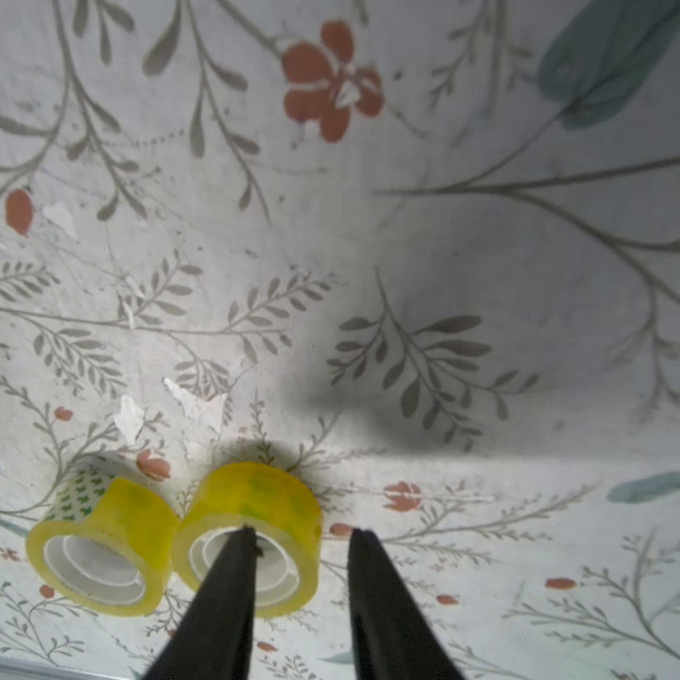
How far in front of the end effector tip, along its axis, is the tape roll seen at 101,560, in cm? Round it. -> Looks like 3 cm.
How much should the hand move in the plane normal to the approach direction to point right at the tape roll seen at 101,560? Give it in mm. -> Move 75 mm to the left and 43 mm down.
